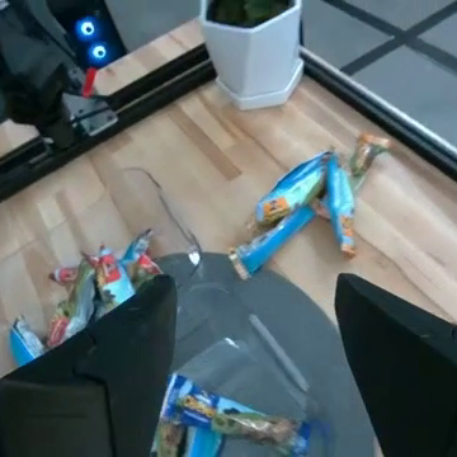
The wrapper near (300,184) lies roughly 0.383 m from the fingertips.
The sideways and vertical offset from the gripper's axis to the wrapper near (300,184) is 0.074 m to the right and 0.069 m down.
